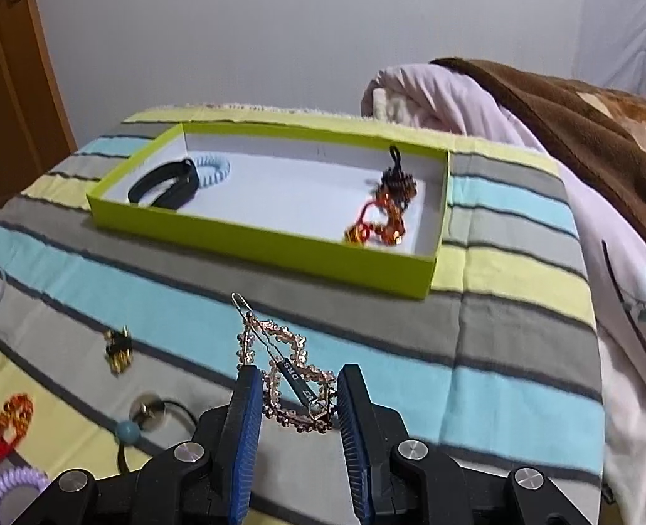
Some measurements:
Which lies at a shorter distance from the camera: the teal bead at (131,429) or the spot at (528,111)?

The teal bead at (131,429)

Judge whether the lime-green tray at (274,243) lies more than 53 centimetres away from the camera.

No

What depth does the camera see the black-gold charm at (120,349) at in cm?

19.6 centimetres

